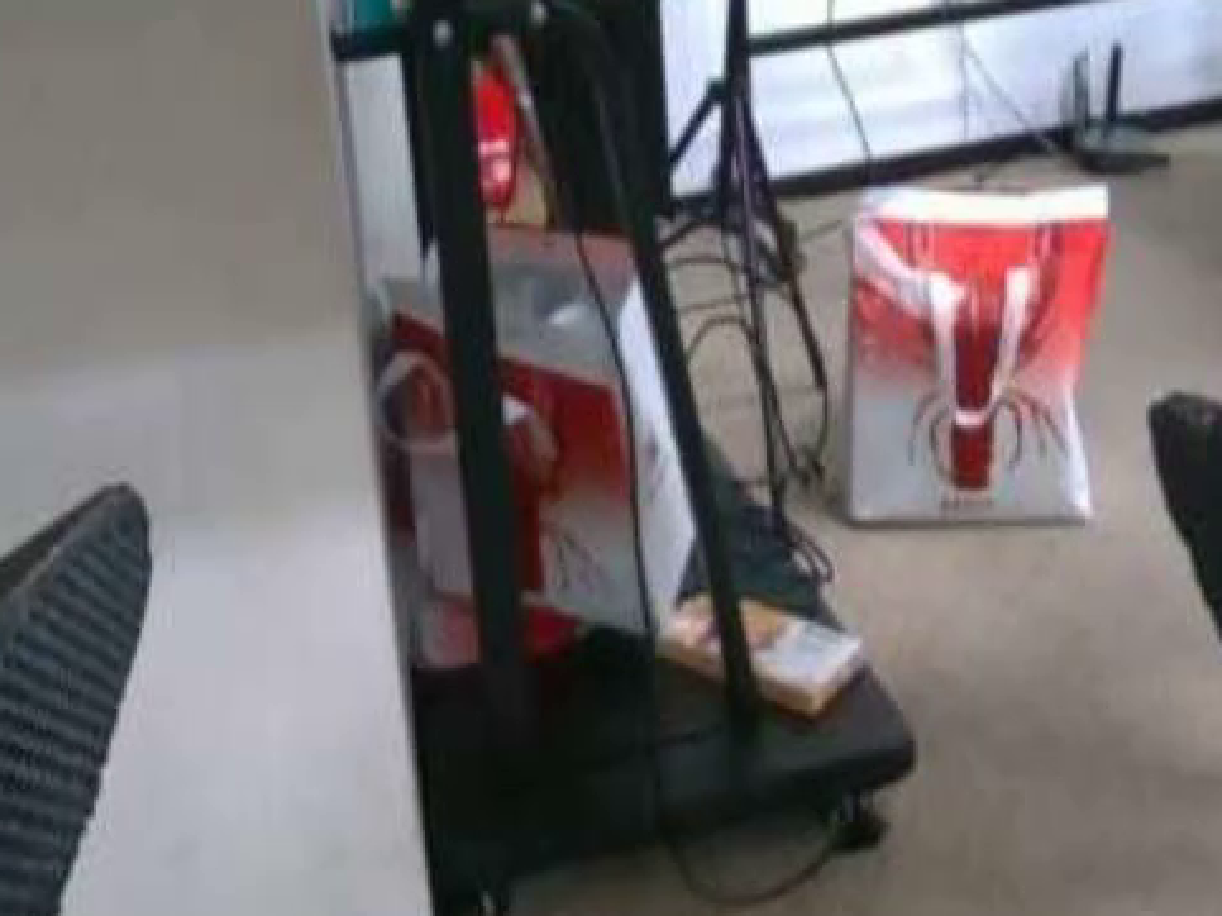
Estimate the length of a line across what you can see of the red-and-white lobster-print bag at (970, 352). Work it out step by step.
Physical span ≈ 26.7 cm
Opposite edges: (849, 349), (1085, 356)
Apparent span = sqrt((1085 - 849)^2 + (356 - 349)^2) = 236 px
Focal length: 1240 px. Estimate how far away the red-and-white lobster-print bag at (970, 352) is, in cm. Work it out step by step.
Depth = focal length * physical span / apparent span = 1240 * 26.7 / 236 = 140.3 cm
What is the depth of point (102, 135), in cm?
77.8
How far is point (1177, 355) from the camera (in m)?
1.893
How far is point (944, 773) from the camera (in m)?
1.137
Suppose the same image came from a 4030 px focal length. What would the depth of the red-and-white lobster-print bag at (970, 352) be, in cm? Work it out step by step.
Depth = focal length * physical span / apparent span = 4030 * 26.7 / 236 = 455.9 cm
